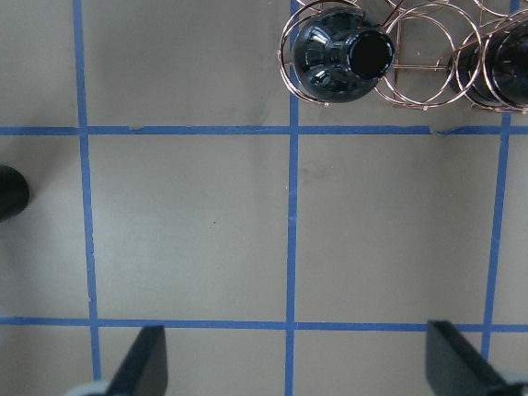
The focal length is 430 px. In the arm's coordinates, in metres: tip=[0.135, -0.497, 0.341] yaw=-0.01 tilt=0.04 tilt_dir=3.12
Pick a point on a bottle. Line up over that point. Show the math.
Bottle: pixel (344, 54)
Where the gripper would land: (283, 198)
Error right in the image ≈ 0.032 m
Error up in the image ≈ 0.117 m
Image right, in the arm's axes = (cos(yaw), sin(yaw)) = (cos(-0.01), sin(-0.01)) = (1.000, -0.010)
Image up, in the arm's axes = (-sin(yaw), cos(yaw)) = (0.010, 1.000)
Move = error right × image right + error up × image up = 0.032 × (1.000, -0.010) + 0.117 × (0.010, 1.000) = (0.033, 0.117) m
New position = tip + move = (0.135, -0.497) + (0.033, 0.117) = (0.168, -0.380) m
Length of the move = √(0.033² + 0.117²) = 0.122 m
Lined up to begin with (within 0.02 m)? 0.122 ≥ 0.02, so no
